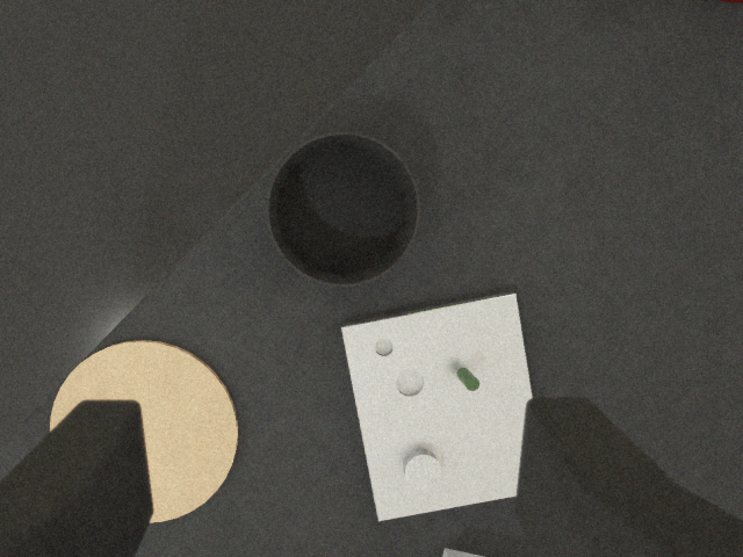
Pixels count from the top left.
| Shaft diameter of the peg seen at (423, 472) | 0.02 meters |
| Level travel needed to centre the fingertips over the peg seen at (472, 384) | 0.09 meters |
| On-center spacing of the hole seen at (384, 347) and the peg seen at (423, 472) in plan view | 0.07 meters |
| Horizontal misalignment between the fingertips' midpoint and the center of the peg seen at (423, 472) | 0.12 meters |
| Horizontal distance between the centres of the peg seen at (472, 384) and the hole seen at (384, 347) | 0.05 meters |
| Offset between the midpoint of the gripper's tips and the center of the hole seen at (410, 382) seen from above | 0.07 meters |
